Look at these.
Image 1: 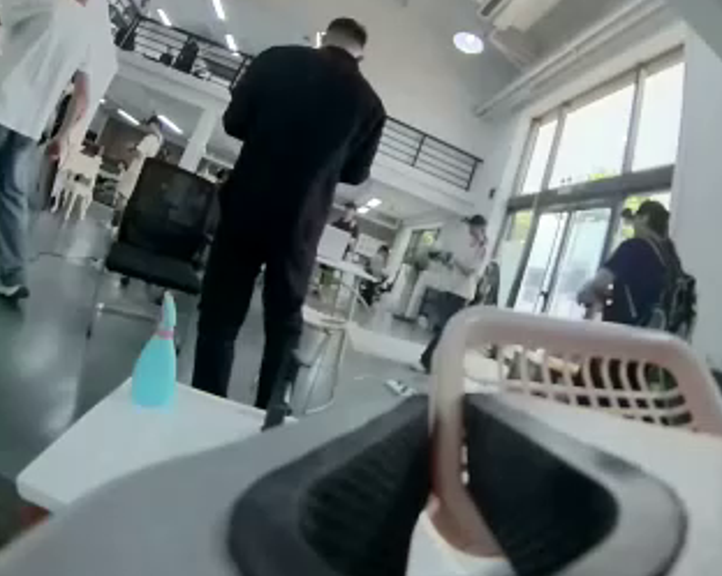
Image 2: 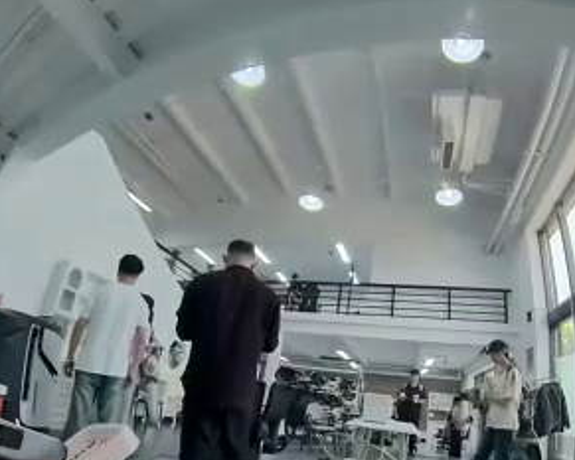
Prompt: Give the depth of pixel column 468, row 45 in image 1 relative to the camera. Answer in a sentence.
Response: Its depth is about 4.64 m.

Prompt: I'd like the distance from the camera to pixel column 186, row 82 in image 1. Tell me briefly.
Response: Around 5.55 m.

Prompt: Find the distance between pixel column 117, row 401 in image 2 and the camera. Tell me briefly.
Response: About 1.87 m.

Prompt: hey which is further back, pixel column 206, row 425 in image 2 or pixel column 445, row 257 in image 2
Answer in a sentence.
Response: I think pixel column 445, row 257 in image 2.

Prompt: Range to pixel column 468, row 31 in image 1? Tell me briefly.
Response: Estimated at 5.12 m.

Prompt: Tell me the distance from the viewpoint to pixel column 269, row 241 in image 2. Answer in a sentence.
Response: I'd say 7.52 m.

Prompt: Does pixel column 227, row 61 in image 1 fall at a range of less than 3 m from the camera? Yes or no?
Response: No

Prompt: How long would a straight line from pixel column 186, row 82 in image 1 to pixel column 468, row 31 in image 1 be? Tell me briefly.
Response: roughly 5.34 m

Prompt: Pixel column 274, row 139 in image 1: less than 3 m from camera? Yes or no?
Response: Yes

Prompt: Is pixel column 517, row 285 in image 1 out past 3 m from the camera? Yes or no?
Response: Yes

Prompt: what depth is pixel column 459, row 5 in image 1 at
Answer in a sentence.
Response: The depth is 4.67 m.

